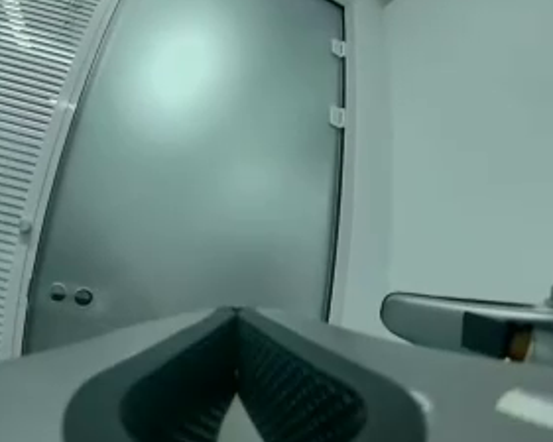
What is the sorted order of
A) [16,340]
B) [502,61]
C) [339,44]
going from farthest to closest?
[339,44], [502,61], [16,340]

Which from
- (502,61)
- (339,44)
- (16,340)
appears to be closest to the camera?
(16,340)

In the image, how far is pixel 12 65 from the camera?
1.649 feet

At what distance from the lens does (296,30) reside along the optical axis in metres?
0.978

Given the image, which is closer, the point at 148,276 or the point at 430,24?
the point at 148,276

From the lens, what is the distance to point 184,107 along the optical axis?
0.750m

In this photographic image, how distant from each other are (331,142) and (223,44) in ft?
1.643

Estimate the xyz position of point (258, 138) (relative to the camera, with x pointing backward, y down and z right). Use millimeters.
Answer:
(-870, -249, -51)

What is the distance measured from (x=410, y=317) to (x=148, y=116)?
2.425 feet

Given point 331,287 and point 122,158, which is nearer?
point 122,158

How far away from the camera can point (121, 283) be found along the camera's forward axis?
0.661 meters

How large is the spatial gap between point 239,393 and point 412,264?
101.4cm

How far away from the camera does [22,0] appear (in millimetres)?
493

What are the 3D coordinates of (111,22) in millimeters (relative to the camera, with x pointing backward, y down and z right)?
(-634, -548, -459)

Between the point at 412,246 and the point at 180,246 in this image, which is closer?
the point at 180,246

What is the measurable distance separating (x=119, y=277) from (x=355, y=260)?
2.358 ft

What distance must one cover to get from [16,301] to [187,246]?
16.93 inches

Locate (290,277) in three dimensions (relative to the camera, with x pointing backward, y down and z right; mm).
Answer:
(-907, 173, 42)

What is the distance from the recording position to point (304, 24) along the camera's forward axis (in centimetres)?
100.1

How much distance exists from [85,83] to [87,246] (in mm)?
416

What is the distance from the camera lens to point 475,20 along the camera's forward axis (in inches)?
32.63

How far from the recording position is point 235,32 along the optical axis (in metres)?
0.842

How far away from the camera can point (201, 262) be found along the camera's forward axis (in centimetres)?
76.8
